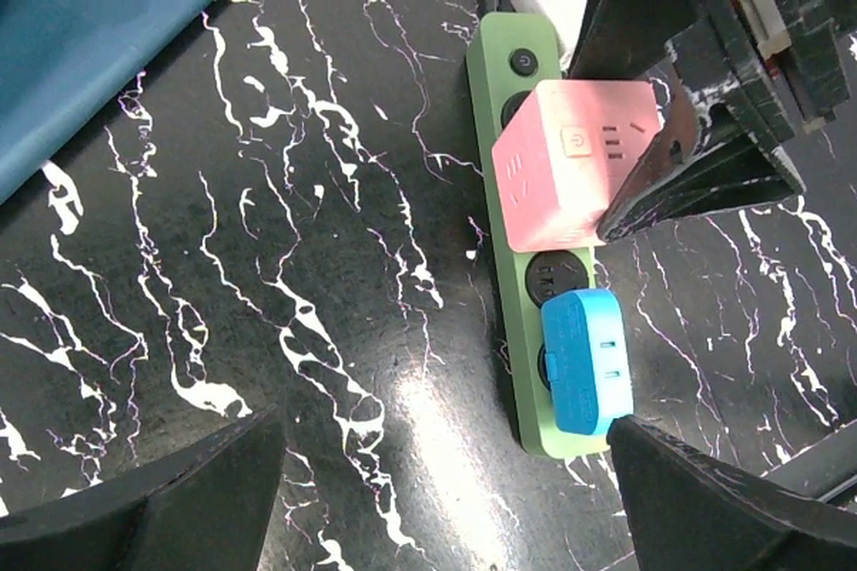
> Is the gripper pointing at the green power strip tightly enough, meaning within 16 mm?
No.
> fingertips to the green power strip, forward component along the approach axis only, in millimetres? Answer in a sentence.
The gripper's remaining advance to be level with the green power strip is 252 mm.
> How far left/right must the TCP travel to sit in line with the pink block at (565, 153), in millimetres? Answer in a sentence.
The left/right gap between the gripper fingers and the pink block at (565, 153) measures 46 mm right.
> How far to the left or right of where the gripper is pointing is the blue plug block at (588, 367), in millimetres? Answer in a sentence.
The arm's lateral step to align the jaws with the blue plug block at (588, 367) is 57 mm right.
